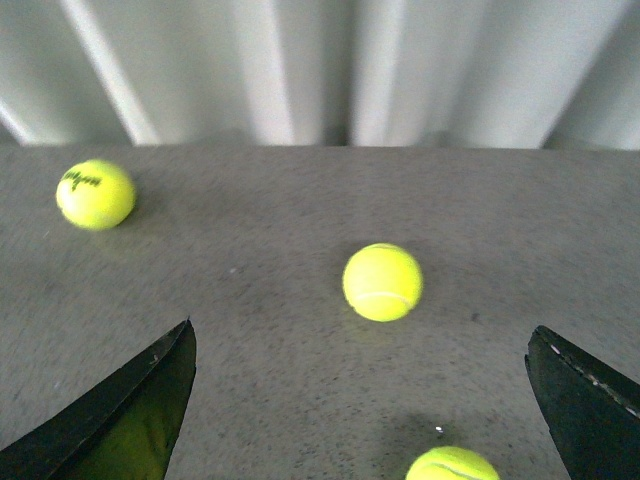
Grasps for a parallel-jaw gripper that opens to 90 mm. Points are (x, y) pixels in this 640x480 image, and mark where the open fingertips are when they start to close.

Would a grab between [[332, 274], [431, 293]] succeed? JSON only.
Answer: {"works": true}

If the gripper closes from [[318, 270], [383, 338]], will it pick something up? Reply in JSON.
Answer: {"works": false, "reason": "slips"}

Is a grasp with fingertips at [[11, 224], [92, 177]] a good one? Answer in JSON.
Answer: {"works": false, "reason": "finger_hits_object"}

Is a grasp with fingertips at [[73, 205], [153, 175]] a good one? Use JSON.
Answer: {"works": false, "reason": "finger_hits_object"}

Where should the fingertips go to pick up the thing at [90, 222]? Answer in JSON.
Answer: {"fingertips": [[58, 221], [138, 177]]}

